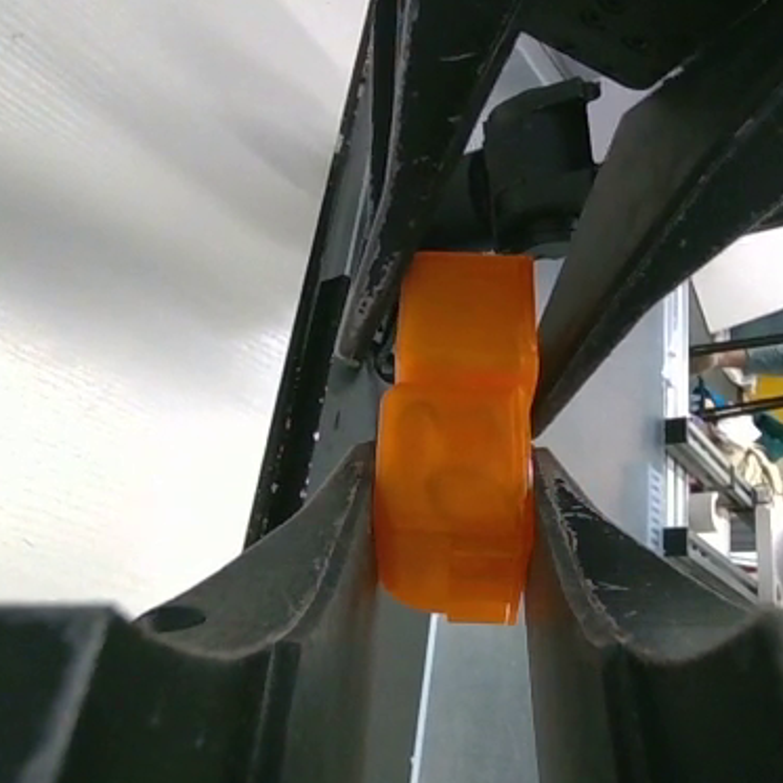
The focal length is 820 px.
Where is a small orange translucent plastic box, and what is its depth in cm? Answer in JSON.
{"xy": [452, 515], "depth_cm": 12.0}
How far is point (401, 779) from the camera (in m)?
0.448
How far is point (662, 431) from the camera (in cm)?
88.6
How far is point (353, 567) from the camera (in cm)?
10.5
